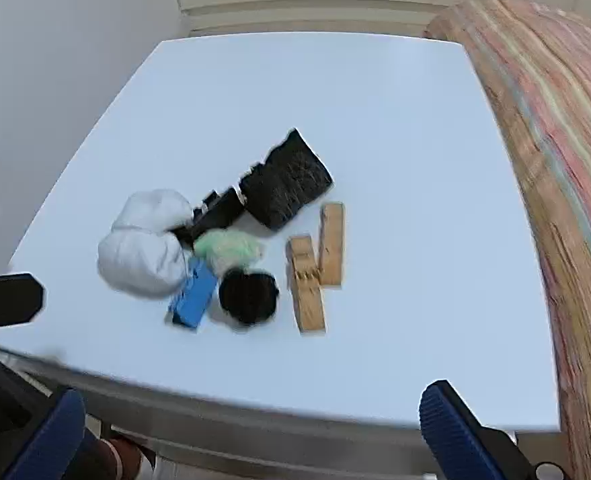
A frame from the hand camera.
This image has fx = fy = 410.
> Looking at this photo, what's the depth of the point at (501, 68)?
59.3 cm
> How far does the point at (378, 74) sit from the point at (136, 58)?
111.3 cm
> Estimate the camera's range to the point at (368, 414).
17.5 cm
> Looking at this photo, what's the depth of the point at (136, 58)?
119.0 cm
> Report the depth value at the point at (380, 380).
18.5 cm
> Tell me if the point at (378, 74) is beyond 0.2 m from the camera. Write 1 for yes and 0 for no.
1
